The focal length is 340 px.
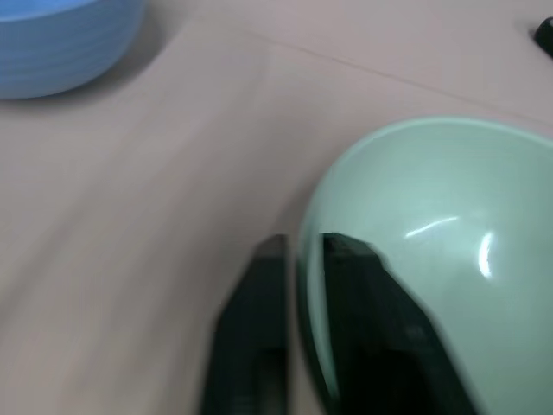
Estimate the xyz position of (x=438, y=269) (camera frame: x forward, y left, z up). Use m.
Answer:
(0.136, -0.067, -0.025)

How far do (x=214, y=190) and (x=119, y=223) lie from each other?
42 mm

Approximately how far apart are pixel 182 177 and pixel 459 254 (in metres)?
0.12

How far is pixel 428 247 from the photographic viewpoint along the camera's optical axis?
0.14 meters

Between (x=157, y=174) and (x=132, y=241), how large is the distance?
3.5 centimetres

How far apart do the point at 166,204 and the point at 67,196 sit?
41 mm

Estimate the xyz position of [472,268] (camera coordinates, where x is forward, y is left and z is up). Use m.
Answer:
(0.135, -0.080, -0.024)

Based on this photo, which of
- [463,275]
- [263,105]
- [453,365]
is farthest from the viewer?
[263,105]

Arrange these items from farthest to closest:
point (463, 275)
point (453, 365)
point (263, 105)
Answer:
point (263, 105) → point (463, 275) → point (453, 365)

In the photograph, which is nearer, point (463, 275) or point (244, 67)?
point (463, 275)

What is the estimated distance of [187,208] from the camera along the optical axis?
148 mm

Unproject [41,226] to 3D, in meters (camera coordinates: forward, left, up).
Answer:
(0.134, 0.091, -0.008)

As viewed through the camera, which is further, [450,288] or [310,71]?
[310,71]

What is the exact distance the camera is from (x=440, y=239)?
136 millimetres

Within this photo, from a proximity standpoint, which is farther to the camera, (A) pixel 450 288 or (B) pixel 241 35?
(B) pixel 241 35

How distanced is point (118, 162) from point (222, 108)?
0.06 meters

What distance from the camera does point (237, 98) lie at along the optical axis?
7.50 inches

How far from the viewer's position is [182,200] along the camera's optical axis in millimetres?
150

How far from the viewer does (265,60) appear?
0.21 m

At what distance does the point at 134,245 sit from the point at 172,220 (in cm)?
1.8

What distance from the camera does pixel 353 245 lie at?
0.08m

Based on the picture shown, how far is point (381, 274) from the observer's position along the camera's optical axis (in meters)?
0.07

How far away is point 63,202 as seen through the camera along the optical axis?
0.463ft
